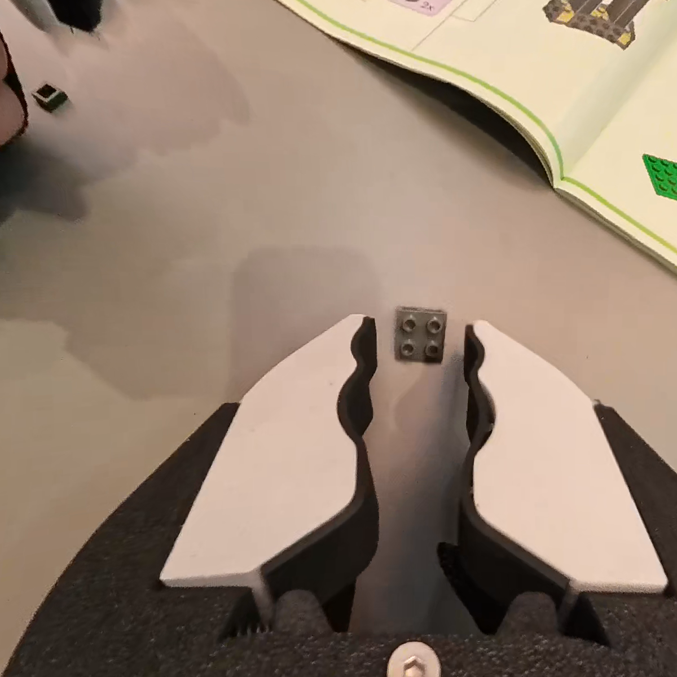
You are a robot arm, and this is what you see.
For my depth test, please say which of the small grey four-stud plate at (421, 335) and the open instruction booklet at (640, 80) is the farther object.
The open instruction booklet.
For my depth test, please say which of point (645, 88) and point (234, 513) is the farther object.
Point (645, 88).
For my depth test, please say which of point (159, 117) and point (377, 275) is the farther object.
Point (159, 117).
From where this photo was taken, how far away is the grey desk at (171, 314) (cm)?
Roughly 16.0 centimeters.
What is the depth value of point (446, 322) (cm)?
Roughly 15.2 centimeters.
